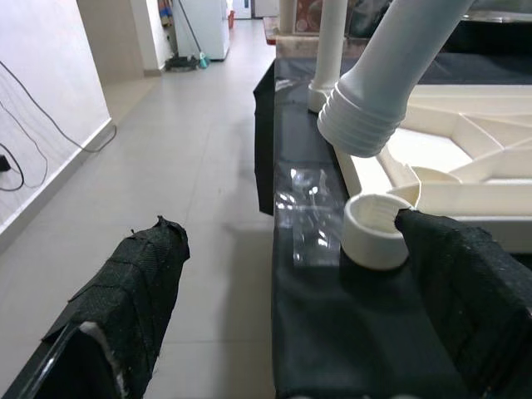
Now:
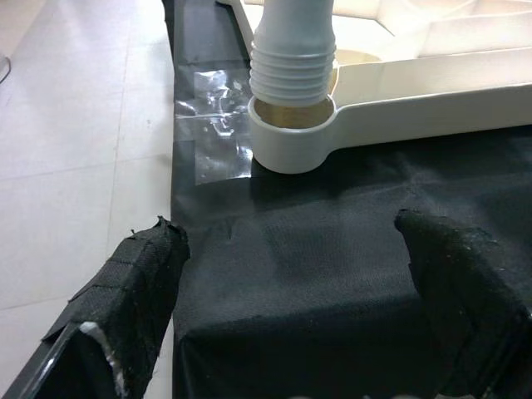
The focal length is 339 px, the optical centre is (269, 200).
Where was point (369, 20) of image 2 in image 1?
[444, 138]
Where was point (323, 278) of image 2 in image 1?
[405, 367]
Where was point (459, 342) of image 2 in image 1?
on the gripper
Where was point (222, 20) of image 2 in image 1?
[314, 127]
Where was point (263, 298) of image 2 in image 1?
[352, 375]
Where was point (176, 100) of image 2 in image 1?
[275, 190]
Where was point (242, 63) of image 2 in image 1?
[332, 166]
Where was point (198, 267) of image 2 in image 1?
[296, 337]
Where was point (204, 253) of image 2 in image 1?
[302, 326]
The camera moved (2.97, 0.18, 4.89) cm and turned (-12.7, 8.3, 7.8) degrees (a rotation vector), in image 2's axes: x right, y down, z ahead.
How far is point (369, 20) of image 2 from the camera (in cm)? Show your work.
In image 1: (444, 138)
Lens distortion: small
Corrected for the turn = (444, 138) rotated by (12.7, -8.3, -7.8) degrees = (381, 41)
Shift in y = 41 - 20 = 21 px
Pixels from centre = 41 - 200 = -159 px
Depth = (focal length · move down - pixels from centre · move ahead) / shift = (339 · 0.18 - (-159) · 4.89) / 21 = (61.02 - (-777.51)) / 21 = 838.53 / 21 = 39.9 cm
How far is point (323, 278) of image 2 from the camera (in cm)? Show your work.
In image 1: (405, 367)
Lens distortion: small
Corrected for the turn = (405, 367) rotated by (12.7, -8.3, -7.8) degrees = (357, 262)
Shift in x = 357 - 323 = 34 px
Pixels from centre = 357 - 269 = 88 px
Depth = (focal length · move right - pixels from centre · move ahead) / shift = (339 · 2.97 - 88 · 4.89) / 34 = (1006.83 - 430.32) / 34 = 576.51 / 34 = 17.0 cm
